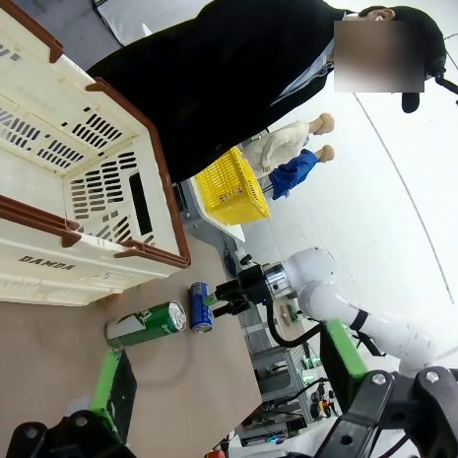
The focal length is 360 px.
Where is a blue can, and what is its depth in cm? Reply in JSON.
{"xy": [201, 308], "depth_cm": 90.1}
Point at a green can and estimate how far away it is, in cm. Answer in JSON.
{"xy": [146, 325], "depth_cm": 54.9}
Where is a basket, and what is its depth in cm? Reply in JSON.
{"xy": [39, 223], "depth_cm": 25.1}
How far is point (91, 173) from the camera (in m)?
0.60
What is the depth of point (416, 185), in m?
3.91
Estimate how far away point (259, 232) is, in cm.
476.4
